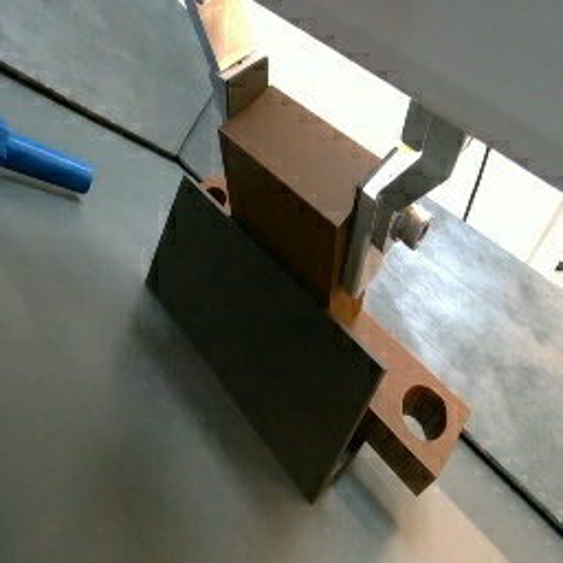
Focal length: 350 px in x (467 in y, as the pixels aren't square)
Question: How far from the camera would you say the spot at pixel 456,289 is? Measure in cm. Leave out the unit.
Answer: 38.2

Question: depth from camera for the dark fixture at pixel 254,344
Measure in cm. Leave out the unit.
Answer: 14.7

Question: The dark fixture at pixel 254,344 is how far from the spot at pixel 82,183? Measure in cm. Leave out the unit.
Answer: 13.9

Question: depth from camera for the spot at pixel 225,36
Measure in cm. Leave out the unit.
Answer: 13.1

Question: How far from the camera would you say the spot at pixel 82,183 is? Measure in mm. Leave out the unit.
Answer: 207

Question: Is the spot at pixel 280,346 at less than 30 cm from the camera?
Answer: yes

